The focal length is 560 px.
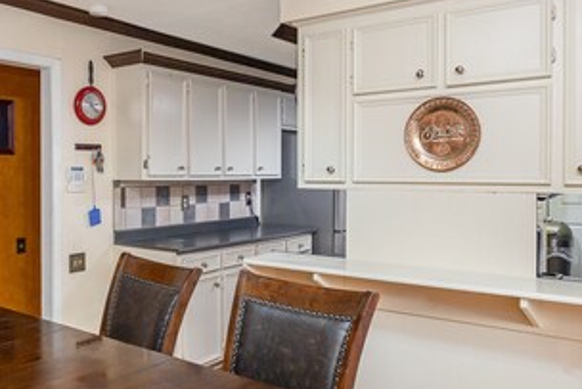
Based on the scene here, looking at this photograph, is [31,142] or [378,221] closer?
[378,221]

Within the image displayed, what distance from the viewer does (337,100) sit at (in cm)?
255

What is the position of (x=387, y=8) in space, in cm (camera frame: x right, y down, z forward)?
(38, -77, 241)

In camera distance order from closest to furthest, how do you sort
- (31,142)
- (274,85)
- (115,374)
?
(115,374) < (31,142) < (274,85)

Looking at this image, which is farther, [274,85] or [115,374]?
[274,85]

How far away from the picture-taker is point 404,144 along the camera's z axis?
2.42m

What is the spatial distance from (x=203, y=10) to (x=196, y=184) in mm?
1673

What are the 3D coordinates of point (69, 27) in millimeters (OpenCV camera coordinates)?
(-1367, -1029, 3274)

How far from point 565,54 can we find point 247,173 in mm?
2796

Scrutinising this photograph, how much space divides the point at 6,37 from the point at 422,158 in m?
2.27

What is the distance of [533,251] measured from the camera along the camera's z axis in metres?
2.26

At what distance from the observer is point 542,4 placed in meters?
2.15

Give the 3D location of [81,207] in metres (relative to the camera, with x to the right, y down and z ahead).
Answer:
(-1.33, 0.08, 3.40)

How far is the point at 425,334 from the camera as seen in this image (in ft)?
7.79

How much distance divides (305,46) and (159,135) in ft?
4.78

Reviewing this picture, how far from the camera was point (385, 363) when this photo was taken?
2.45 meters

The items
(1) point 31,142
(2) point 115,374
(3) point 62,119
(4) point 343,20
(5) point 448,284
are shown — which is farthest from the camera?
(1) point 31,142

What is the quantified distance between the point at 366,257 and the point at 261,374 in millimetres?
1038

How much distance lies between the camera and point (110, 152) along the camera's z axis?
361 centimetres

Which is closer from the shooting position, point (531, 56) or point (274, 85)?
point (531, 56)

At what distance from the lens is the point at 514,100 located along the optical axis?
221cm

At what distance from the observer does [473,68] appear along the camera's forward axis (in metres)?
2.26

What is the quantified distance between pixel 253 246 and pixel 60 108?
5.64 ft
